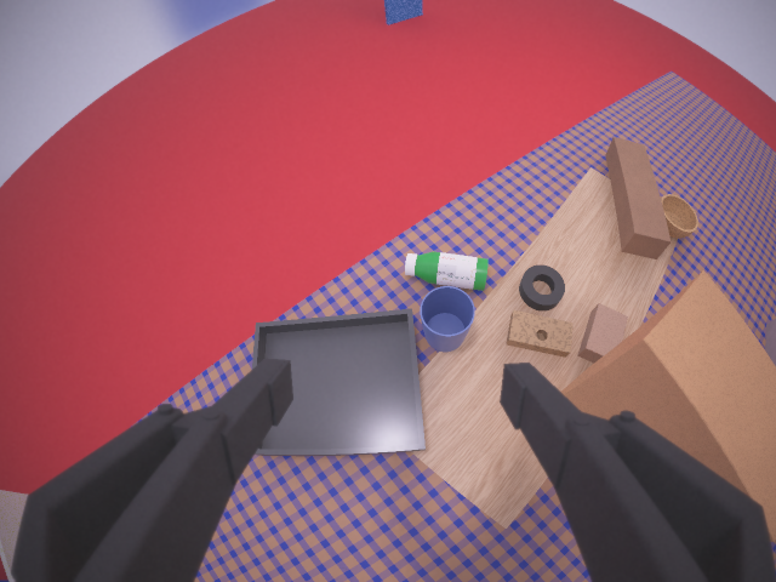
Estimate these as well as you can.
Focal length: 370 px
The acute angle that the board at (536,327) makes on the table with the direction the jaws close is 15 degrees.
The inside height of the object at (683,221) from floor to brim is 0.031 meters.
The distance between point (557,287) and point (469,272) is 0.125 meters.
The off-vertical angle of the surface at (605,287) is 90 degrees.
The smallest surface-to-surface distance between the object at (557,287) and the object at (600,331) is 0.048 meters.
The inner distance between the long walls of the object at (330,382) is 0.159 meters.
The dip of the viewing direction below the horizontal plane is 62 degrees.
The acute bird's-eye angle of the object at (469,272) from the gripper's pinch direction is 11 degrees.
